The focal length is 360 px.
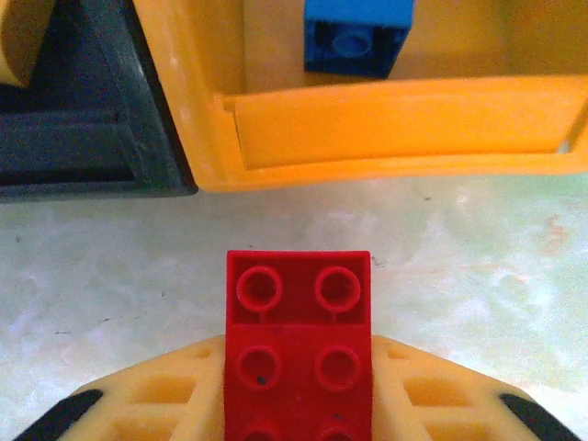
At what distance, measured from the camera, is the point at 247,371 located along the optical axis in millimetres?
73

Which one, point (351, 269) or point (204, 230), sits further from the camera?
point (204, 230)

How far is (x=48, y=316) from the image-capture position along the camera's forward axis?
13.5 cm

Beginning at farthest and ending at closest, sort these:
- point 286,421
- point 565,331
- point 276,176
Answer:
point 565,331
point 276,176
point 286,421

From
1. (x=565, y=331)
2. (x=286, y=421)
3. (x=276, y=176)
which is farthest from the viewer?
(x=565, y=331)

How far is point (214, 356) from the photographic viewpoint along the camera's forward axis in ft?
0.25

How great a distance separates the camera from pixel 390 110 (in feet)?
0.30

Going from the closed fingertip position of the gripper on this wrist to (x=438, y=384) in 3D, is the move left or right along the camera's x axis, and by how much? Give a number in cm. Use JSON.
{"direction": "right", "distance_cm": 2.6}

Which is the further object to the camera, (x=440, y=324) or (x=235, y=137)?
(x=440, y=324)

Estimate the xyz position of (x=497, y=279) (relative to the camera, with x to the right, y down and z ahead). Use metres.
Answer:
(0.073, 0.021, 0.129)

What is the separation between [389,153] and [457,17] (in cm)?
7.7

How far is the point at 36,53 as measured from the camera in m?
0.14

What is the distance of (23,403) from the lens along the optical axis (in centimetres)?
13.2

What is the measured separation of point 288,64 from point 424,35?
2.09 inches

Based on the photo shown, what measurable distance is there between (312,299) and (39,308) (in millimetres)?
117

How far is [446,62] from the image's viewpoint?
13.4 centimetres

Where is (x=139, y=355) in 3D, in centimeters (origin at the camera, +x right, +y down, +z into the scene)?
(-5.7, 5.0, 13.2)

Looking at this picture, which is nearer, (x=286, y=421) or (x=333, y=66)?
(x=286, y=421)

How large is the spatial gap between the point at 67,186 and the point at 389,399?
4.05 inches

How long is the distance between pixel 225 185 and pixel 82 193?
44 millimetres

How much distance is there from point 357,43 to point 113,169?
0.09 m

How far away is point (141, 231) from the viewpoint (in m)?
0.14

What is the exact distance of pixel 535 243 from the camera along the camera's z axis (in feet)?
0.43

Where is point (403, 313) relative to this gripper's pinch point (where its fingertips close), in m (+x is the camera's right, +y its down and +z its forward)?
(0.038, 0.004, 0.034)

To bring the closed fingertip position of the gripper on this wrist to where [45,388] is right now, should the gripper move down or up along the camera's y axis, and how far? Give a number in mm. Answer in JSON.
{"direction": "down", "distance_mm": 33}

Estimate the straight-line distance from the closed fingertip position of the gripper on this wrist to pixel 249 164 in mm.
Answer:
47

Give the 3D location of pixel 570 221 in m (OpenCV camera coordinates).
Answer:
(0.100, 0.001, 0.130)
